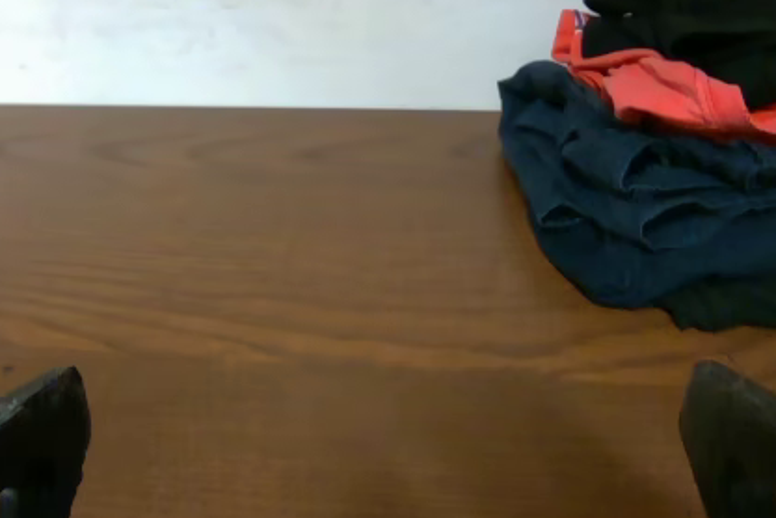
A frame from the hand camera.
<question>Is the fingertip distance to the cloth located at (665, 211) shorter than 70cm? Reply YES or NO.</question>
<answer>YES</answer>
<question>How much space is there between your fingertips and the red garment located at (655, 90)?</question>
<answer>32.5cm</answer>
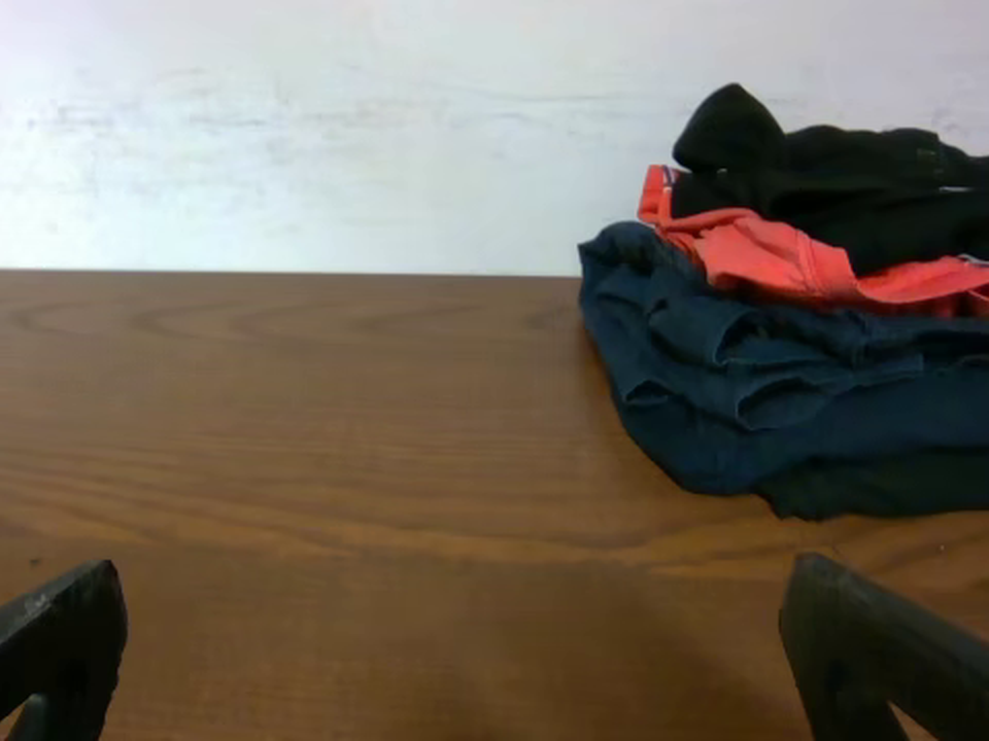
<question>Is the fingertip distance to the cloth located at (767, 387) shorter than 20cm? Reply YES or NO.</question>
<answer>NO</answer>
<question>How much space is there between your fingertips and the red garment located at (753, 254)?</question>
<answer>32.5cm</answer>
